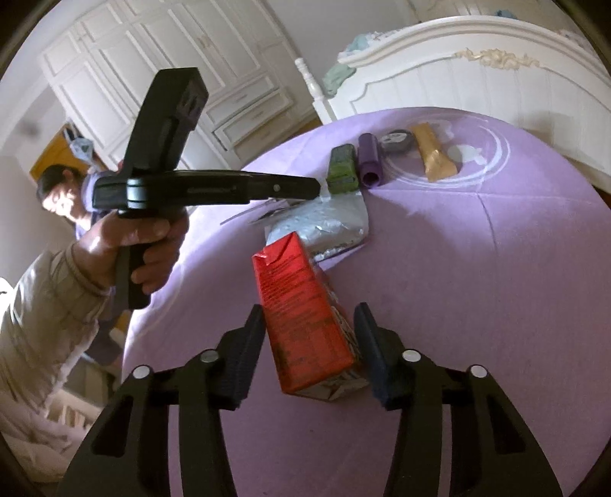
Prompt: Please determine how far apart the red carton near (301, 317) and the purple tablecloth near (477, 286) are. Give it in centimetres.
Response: 11 cm

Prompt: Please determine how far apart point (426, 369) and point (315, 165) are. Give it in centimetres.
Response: 28 cm

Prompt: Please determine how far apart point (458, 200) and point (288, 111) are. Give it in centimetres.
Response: 254 cm

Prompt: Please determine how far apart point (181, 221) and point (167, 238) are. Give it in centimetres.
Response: 2 cm

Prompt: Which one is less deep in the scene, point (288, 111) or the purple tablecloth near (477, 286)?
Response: the purple tablecloth near (477, 286)

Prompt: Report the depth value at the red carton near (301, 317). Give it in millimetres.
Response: 107 mm

